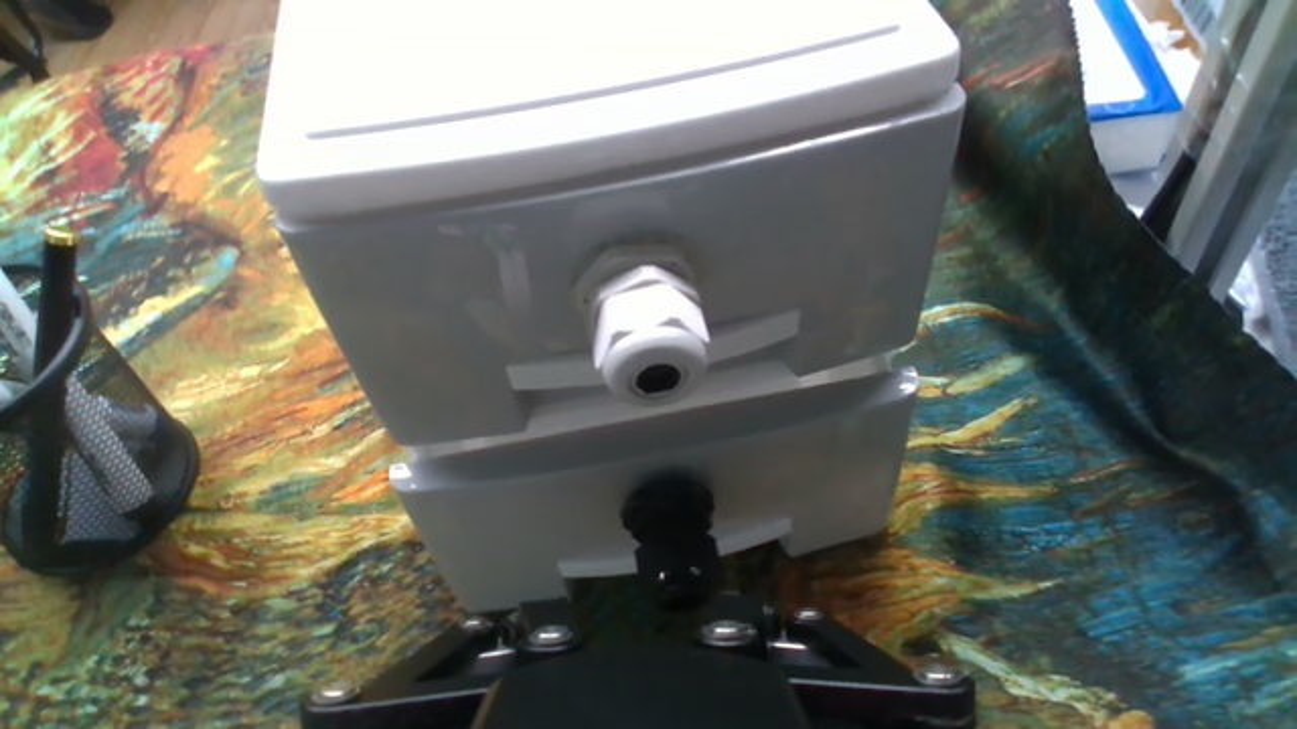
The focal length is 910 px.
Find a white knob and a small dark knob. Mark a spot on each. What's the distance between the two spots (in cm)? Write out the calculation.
White knob: at (651, 325), depth ≈ 21.3 cm
Small dark knob: at (669, 507), depth ≈ 28.8 cm
Gap across the image ≈ 5.5 cm
Depth gap = 28.8 - 21.3 = 7.5 cm
Distance = √(gap across the image² + depth gap²) = √(5.5² + 7.5²) = 9.3 cm
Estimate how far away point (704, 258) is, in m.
0.239
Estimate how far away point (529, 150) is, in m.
0.213
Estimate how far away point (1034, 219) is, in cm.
43.3
